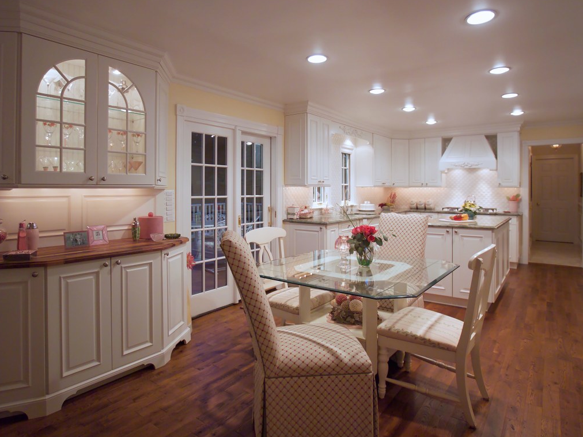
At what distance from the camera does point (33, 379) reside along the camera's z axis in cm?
222

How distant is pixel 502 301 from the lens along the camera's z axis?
4.31 metres

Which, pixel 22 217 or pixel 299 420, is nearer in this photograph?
pixel 299 420

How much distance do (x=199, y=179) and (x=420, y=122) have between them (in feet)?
13.8

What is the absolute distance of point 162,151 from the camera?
3161 millimetres

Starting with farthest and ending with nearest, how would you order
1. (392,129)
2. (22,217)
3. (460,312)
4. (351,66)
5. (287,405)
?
(392,129), (460,312), (351,66), (22,217), (287,405)

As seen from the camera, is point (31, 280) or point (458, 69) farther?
point (458, 69)

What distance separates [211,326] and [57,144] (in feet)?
6.85

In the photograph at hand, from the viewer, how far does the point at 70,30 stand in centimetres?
244

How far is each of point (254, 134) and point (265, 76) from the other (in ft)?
3.13

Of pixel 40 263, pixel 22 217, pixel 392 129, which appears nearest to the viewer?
pixel 40 263

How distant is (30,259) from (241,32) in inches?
80.8

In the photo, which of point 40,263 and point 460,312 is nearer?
point 40,263

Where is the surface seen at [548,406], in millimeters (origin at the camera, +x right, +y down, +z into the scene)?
(1563, 1142, 2209)

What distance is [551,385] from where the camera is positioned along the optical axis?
2449 mm

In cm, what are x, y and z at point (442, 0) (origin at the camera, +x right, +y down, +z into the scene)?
(92, -133, 216)

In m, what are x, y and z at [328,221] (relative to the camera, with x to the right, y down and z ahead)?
(0.48, 0.03, 4.70)

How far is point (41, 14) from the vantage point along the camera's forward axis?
2288mm

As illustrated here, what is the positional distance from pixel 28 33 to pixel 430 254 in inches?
169

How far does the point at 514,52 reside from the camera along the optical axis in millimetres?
2979

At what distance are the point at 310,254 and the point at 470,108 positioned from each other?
360 centimetres

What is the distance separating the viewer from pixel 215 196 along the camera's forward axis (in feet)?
13.2

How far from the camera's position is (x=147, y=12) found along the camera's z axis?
7.67 feet
